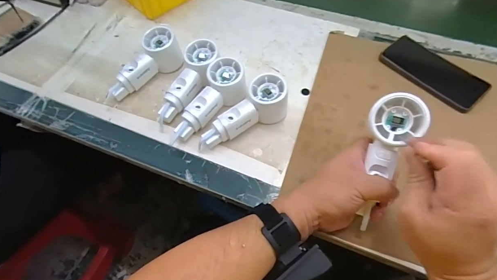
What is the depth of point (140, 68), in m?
0.469
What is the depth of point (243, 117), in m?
0.411
